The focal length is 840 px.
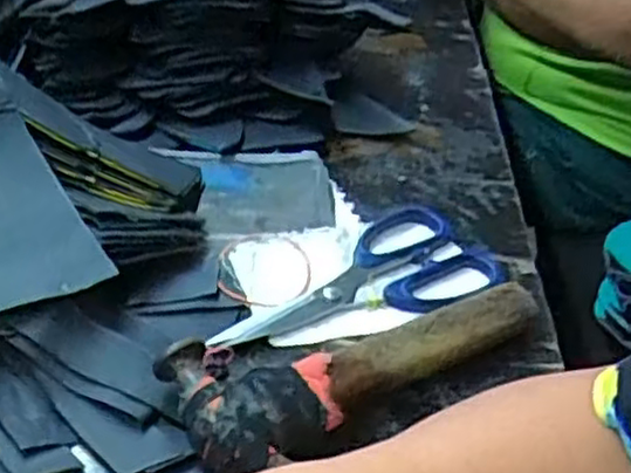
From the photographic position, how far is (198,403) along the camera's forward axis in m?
0.388

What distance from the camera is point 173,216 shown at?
49.3cm

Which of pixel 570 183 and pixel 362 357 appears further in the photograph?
pixel 570 183

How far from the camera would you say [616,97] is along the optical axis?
3.099 ft

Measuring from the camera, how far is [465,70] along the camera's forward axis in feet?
2.532

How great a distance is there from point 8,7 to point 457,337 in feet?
1.240

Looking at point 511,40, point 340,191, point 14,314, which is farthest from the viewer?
point 511,40

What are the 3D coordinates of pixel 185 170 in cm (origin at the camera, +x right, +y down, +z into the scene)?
(-8.8, -4.4, 56.7)

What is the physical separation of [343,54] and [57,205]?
1.052 feet

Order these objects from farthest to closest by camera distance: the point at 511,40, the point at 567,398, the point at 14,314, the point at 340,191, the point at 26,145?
the point at 511,40, the point at 340,191, the point at 26,145, the point at 14,314, the point at 567,398

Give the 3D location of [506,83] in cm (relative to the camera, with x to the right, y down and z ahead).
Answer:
(21.7, -17.3, 98.2)

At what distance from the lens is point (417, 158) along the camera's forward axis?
653 mm

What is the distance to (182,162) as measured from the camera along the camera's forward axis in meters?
0.574

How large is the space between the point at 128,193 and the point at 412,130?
0.269 m

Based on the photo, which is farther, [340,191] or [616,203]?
[616,203]

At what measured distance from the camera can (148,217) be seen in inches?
18.99

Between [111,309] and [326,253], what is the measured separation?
144mm

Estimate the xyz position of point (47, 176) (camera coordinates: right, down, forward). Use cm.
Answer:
(-14.7, -3.3, 45.6)

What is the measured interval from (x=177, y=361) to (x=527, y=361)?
0.210m

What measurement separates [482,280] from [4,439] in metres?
0.302

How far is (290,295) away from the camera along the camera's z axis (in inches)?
19.56

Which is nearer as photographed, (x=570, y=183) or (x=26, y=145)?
(x=26, y=145)

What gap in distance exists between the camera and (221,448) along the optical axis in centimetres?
37.6
